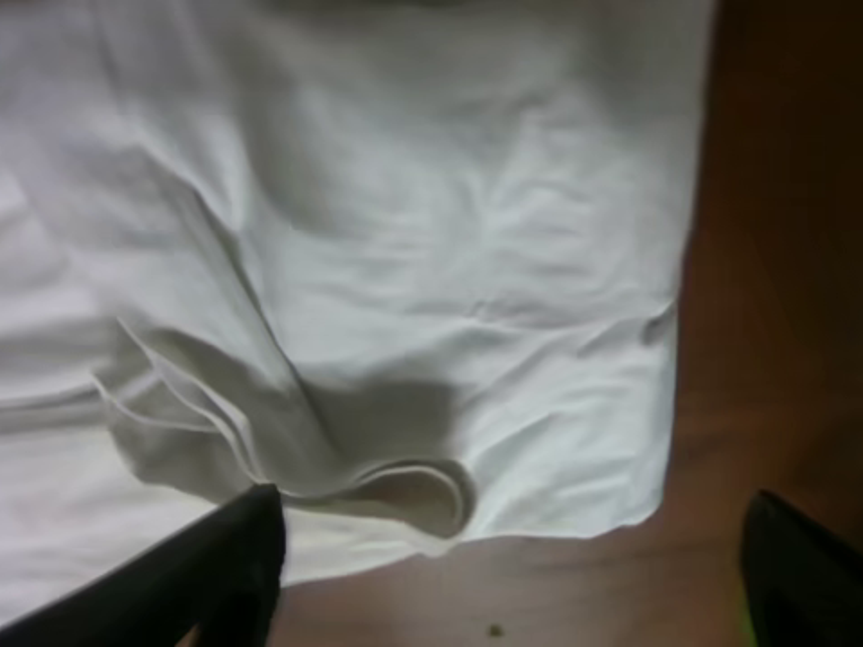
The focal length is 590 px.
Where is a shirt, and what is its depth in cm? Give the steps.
Location: (394, 234)
Opposite edges: (80, 276), (678, 276)
Apparent size = 678 - 80 = 598 px
True size ≈ 15.7 cm
Distance from the camera = focal length × true size / apparent size = 590 × 15.7 / 598 = 15.5 cm
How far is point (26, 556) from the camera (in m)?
0.196
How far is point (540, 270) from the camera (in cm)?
16.0
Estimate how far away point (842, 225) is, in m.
0.210
